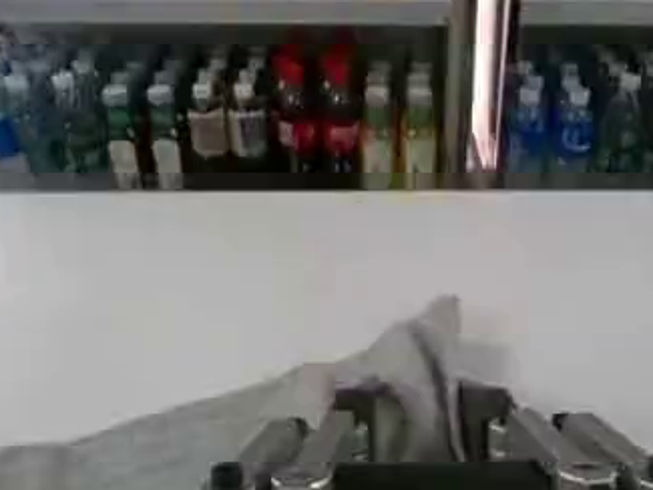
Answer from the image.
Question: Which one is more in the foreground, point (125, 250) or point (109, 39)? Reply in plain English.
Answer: Looks like point (125, 250).

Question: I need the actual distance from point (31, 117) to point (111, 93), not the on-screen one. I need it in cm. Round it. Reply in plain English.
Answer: That's roughly 14 cm.

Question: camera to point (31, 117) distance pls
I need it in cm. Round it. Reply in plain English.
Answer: 112 cm or so.

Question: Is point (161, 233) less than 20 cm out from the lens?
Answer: No

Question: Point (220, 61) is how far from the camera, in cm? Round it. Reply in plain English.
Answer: About 110 cm from the camera.

